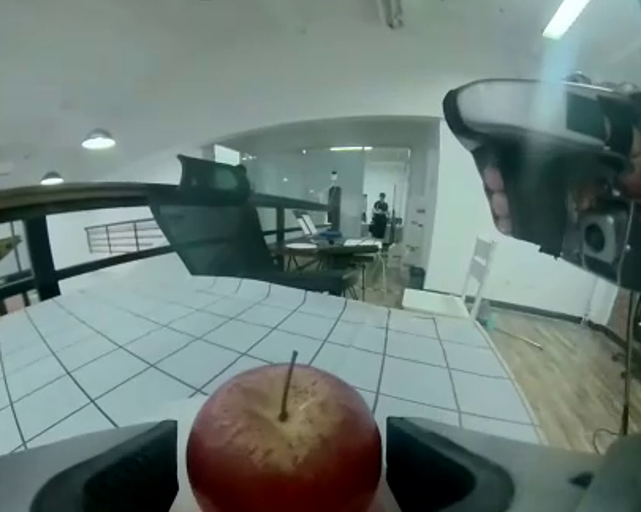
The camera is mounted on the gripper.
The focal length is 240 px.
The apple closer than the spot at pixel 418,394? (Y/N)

Y

